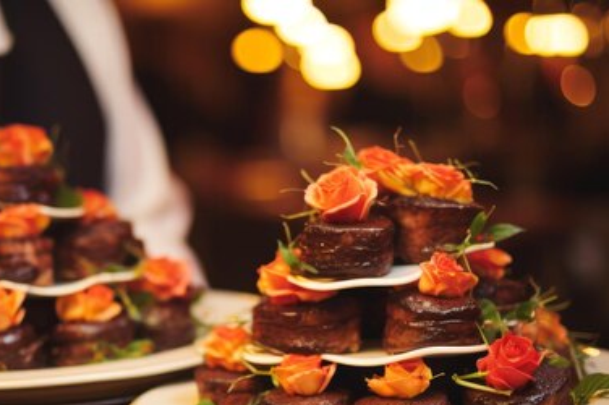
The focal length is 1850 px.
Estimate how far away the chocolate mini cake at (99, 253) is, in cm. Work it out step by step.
Edge pixels: (55, 263), (142, 244)
Actual span ≈ 6.0 cm
Span in the image = √((142 − 55)² + (263 − 244)²) = 89 px
Distance = focal length × actual span / span in the image = 1850 × 6.0 / 89 = 124.7 cm
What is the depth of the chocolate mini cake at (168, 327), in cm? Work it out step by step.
Edge pixels: (140, 324), (196, 324)
Actual span ≈ 3.7 cm
Span in the image = 196 − 140 = 56 px
Distance = focal length × actual span / span in the image = 1850 × 3.7 / 56 = 122.2 cm
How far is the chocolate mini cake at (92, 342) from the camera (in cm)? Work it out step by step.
Edge pixels: (51, 347), (134, 334)
Actual span ≈ 5.5 cm
Span in the image = √((134 − 51)² + (347 − 334)²) = 84 px
Distance = focal length × actual span / span in the image = 1850 × 5.5 / 84 = 121.1 cm
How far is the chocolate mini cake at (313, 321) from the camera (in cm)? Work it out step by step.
Edge pixels: (251, 327), (361, 324)
Actual span ≈ 6.1 cm
Span in the image = √((361 − 251)² + (327 − 324)²) = 110 px
Distance = focal length × actual span / span in the image = 1850 × 6.1 / 110 = 102.6 cm
